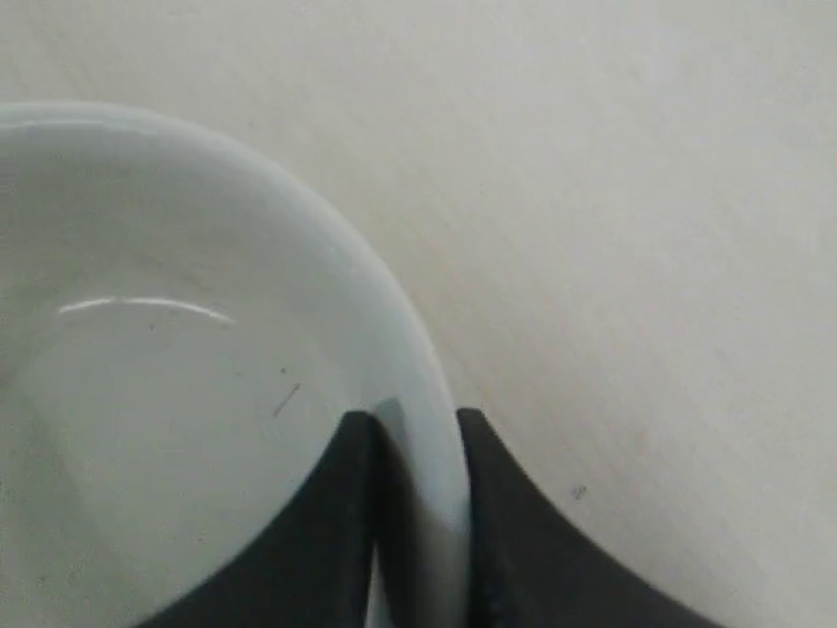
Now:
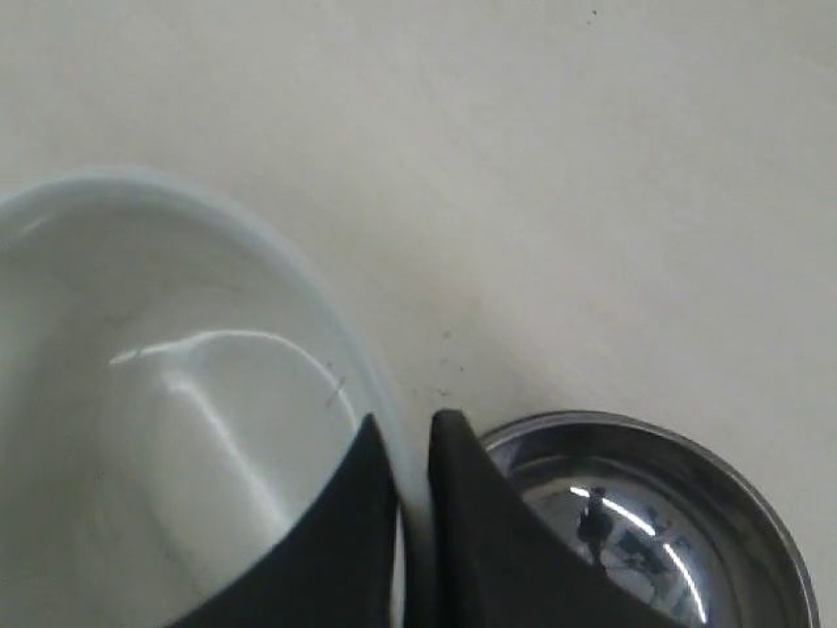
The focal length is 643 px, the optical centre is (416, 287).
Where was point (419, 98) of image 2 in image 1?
[590, 0]
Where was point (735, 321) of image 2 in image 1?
out of view
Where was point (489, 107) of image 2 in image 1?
[713, 49]
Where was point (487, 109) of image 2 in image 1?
[708, 50]
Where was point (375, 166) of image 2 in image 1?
[491, 109]
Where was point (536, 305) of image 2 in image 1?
[751, 440]
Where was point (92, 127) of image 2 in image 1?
out of view
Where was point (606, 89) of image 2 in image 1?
out of view
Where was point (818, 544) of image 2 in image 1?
out of view
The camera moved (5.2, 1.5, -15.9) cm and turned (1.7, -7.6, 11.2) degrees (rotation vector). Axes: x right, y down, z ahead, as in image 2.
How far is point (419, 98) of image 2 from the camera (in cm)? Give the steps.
In image 1: (590, 0)
Lens distortion: small
Corrected for the turn = (590, 0) rotated by (-1.7, 7.6, -11.2) degrees = (622, -26)
Shift in x = 622 - 419 = 203 px
Pixels from centre = 622 - 416 = 206 px
Depth = (focal length × move right - pixels from centre × move ahead) / shift = (643 × 5.2 - 206 × (-15.9)) / 203 = (3343.6 - (-3275.4)) / 203 = 6619 / 203 = 32.6 cm
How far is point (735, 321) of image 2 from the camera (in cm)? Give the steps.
In image 1: out of view, so can't triangulate
Depth ≈ 30.4 cm
